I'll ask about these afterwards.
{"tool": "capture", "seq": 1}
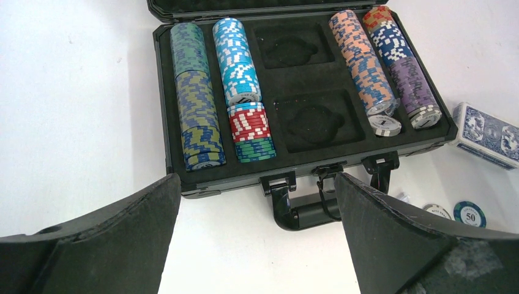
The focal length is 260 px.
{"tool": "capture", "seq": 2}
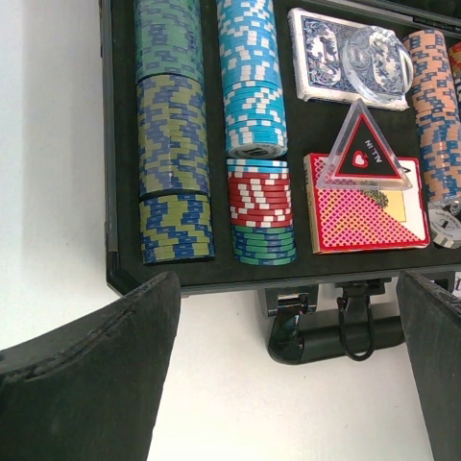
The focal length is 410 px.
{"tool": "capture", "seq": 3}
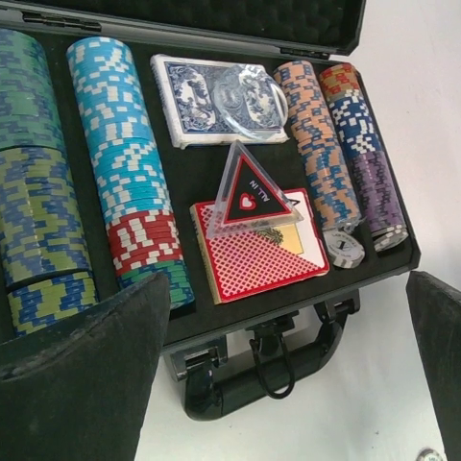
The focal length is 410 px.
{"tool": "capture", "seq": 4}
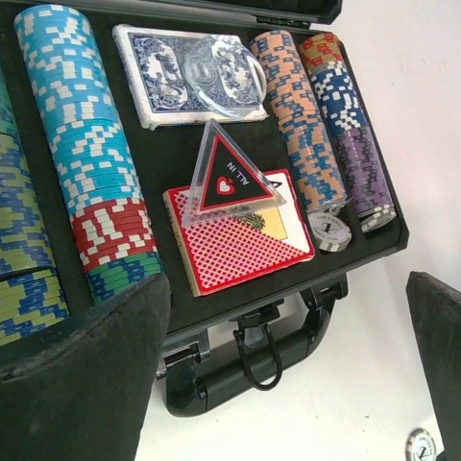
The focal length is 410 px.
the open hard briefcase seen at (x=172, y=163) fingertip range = 5.5in
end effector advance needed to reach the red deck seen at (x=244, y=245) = 3.1in
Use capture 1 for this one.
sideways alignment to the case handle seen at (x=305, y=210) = 2.0in right
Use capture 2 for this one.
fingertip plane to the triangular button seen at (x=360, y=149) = 5.3in
